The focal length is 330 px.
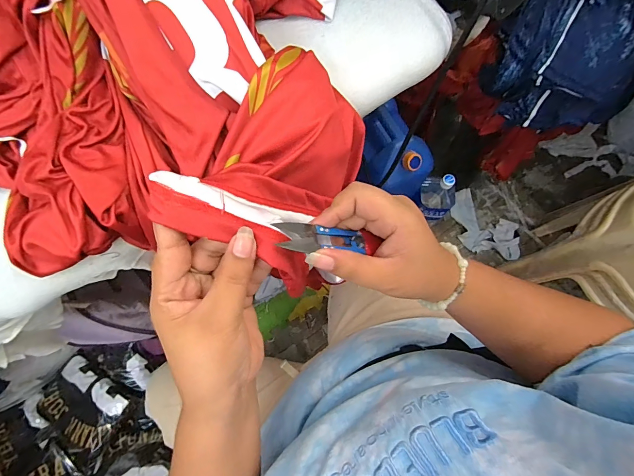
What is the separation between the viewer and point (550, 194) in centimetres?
110.2

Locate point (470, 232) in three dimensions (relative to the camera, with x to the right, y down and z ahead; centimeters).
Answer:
(50.2, -1.8, 107.8)

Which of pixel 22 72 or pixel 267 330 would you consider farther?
pixel 267 330

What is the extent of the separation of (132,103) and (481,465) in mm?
405

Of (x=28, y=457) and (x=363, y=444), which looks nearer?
(x=363, y=444)

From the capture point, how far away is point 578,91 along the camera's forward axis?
59.9 cm

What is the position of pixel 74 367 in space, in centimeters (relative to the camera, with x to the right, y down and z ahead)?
(-66.4, 35.4, 90.2)

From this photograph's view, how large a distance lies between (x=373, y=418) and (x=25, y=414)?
112.2cm

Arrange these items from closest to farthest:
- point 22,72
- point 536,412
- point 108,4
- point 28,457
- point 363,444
point 536,412 → point 363,444 → point 108,4 → point 22,72 → point 28,457

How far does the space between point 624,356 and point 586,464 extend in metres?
0.122

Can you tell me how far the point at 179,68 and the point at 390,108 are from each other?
1.948 feet

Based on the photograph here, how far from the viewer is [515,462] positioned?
0.568ft

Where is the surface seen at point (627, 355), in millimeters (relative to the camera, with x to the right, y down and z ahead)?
(228, 86, 242)

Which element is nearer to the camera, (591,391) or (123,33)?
(591,391)

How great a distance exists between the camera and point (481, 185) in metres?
1.134

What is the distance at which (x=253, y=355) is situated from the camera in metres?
0.240

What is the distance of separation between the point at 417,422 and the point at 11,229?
37.4 centimetres

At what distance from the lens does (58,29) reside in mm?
300

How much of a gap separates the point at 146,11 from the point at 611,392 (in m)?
0.419

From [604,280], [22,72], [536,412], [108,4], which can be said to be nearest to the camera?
[536,412]

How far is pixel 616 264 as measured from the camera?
59.0 centimetres

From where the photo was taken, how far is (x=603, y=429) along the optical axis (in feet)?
0.535

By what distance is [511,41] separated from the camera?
0.598m
